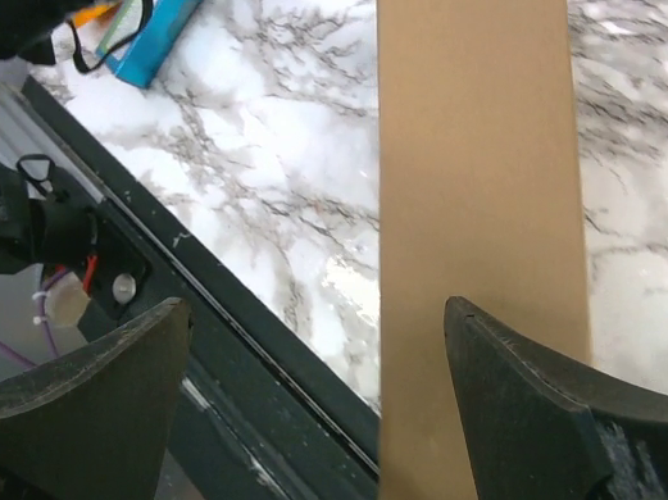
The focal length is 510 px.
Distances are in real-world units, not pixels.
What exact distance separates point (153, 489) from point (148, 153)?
1.432ft

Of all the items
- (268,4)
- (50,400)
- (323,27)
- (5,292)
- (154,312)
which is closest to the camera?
(50,400)

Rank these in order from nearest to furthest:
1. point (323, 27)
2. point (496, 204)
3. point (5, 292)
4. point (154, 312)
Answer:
point (154, 312)
point (496, 204)
point (323, 27)
point (5, 292)

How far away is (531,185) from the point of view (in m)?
0.161

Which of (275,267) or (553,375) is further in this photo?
(275,267)

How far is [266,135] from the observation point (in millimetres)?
432

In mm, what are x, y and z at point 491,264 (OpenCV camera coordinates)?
(50, 5, 160)

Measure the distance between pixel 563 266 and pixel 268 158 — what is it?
1.024ft

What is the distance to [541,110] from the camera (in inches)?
6.45

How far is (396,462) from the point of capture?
0.158 m

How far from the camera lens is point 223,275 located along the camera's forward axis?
1.443 ft

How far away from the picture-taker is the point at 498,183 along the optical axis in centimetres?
16.4

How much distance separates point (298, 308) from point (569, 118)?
0.904ft

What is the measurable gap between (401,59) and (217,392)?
0.338m

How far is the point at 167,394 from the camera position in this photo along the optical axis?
12.7 cm

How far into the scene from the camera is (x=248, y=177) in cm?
43.7

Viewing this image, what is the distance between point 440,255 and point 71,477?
118 mm

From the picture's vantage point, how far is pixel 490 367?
0.343ft

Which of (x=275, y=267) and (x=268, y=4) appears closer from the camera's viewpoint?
(x=275, y=267)

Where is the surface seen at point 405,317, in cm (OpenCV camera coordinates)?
(2.3, 2.2, 16.4)

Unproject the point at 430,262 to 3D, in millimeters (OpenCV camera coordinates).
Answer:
(31, 4, 164)

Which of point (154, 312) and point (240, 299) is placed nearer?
point (154, 312)

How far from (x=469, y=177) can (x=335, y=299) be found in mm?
232
